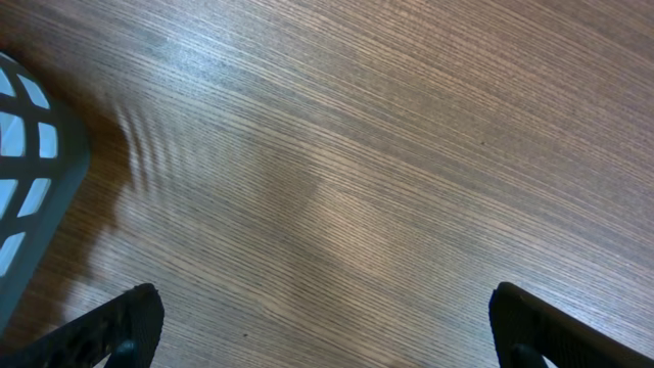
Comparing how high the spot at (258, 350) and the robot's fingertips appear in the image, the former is lower.
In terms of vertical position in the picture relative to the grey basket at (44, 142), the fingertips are further down.
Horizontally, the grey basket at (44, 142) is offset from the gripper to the left.
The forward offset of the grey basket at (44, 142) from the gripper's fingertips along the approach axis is 3 inches.
